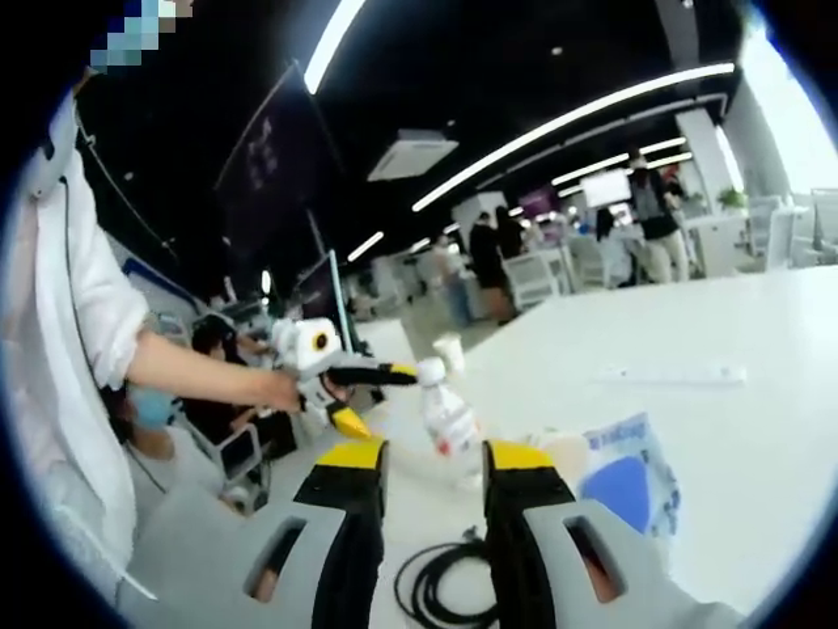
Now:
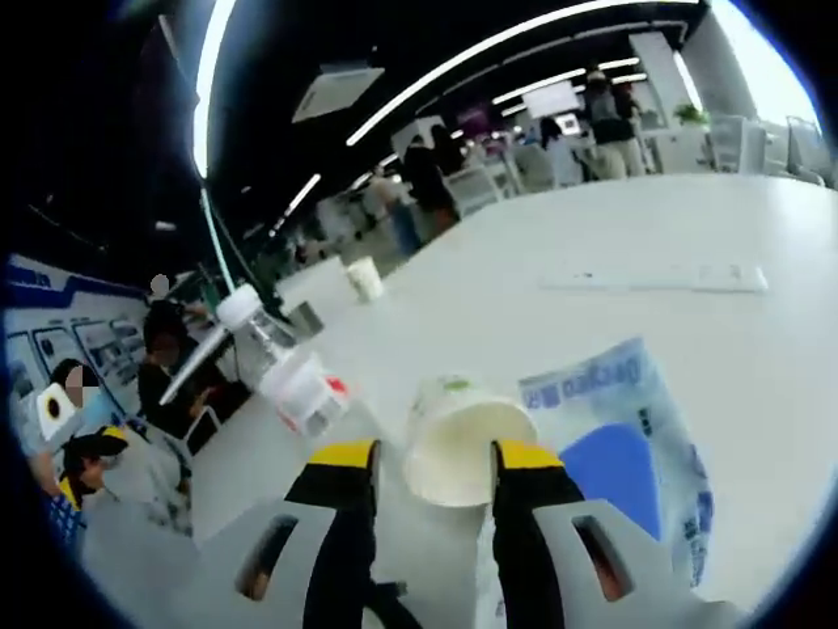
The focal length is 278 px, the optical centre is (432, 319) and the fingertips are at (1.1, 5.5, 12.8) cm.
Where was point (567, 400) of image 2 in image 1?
[602, 446]
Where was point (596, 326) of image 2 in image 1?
[623, 407]
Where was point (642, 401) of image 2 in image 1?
[644, 447]
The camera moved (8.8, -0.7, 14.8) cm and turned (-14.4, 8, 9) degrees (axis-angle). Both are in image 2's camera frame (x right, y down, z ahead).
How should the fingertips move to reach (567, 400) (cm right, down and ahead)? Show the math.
Same point in image 1: (602, 446)
Lens distortion: too large to triangulate
Depth by eye ≈ 17.3 cm
Right of the camera ≈ 9.5 cm
Down from the camera ≈ 5.7 cm
Offset = (right, down, depth) - fingertips = (9.5, 5.7, 17.3) - (1.1, 5.5, 12.8) = (8.4, 0.2, 4.5) cm
Between the fingers? no
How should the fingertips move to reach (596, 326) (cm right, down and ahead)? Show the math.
Same point in image 1: (623, 407)
Lens distortion: too large to triangulate
Depth by eye ≈ 23.1 cm
Right of the camera ≈ 15.5 cm
Down from the camera ≈ 0.7 cm
Offset = (right, down, depth) - fingertips = (15.5, 0.7, 23.1) - (1.1, 5.5, 12.8) = (14.4, -4.8, 10.3) cm
Between the fingers? no
